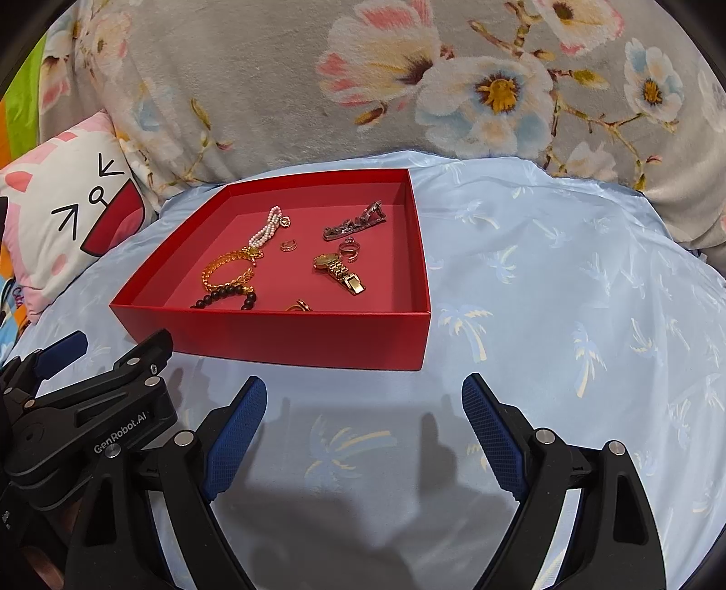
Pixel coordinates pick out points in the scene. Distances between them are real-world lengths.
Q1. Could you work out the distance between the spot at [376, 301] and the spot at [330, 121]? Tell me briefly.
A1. Roughly 33.0 cm.

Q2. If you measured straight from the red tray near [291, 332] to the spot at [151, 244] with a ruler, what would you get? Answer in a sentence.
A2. I get 34.6 cm.

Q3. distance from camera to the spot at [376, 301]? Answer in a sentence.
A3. I'd estimate 21.5 cm.

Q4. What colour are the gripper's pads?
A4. Dark blue

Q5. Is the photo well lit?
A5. Yes, bright with soft shadows

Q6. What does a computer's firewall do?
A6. It filters network traffic to block unwanted or unsafe connections.

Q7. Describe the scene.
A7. An open red box holding a few pieces of jewellery, including bracelets, rings and a gold watch, sits on a light blue sheet with a palm tree pattern. Behind it are a large floral cushion or blanket and a cartoon-faced pillow. Black gripper parts with blue pads reach in from the bottom and left.

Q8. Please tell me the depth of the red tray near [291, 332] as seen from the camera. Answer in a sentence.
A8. It's about 15.0 cm away.

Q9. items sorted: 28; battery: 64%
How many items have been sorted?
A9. 28 items

